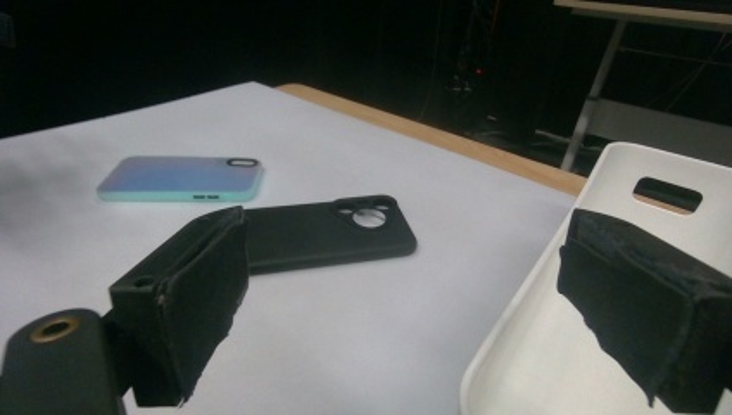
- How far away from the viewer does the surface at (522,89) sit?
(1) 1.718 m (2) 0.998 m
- 1
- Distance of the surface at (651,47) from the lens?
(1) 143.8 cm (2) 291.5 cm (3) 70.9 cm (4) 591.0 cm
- 1
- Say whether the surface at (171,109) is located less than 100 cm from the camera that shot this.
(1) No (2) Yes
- 2
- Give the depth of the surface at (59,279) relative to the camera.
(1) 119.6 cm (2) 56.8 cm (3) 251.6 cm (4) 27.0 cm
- 4
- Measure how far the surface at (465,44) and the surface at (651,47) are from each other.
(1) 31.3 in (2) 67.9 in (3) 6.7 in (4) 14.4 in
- 1
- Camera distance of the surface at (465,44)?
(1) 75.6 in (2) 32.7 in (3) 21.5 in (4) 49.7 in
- 1
